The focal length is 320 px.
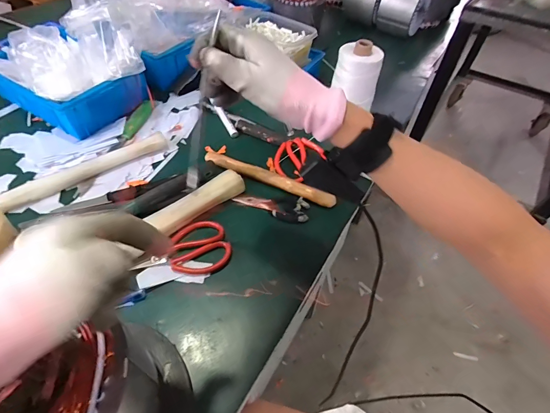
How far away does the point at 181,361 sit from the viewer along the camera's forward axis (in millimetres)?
377

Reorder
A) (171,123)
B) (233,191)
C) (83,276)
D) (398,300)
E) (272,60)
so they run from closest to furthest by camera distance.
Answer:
(83,276) < (272,60) < (233,191) < (171,123) < (398,300)

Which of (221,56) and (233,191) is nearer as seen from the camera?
(221,56)

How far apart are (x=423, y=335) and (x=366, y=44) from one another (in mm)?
1056

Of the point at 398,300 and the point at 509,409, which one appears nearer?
the point at 509,409

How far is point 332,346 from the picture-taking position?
1.124m

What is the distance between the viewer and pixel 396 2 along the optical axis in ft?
2.813

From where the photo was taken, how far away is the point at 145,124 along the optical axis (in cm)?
65.3

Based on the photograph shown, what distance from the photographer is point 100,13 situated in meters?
0.536

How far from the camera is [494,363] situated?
40.98 inches

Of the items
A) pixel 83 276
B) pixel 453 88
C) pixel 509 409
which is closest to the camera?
pixel 83 276

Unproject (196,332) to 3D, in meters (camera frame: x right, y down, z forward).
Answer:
(-0.099, 0.160, 0.403)

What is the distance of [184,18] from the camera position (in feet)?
2.347

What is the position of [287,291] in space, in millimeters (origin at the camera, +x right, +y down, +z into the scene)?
(17, 118, 443)

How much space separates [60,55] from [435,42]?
3.387 feet

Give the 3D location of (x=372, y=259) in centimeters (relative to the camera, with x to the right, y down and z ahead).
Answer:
(44.2, 23.9, 144.7)

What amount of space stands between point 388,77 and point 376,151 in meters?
0.943

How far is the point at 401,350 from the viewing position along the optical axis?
1.193m

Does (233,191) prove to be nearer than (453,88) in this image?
Yes

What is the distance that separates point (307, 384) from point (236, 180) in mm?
822

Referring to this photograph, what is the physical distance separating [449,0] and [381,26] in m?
0.225

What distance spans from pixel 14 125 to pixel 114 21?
300 mm

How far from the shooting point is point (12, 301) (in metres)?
0.149
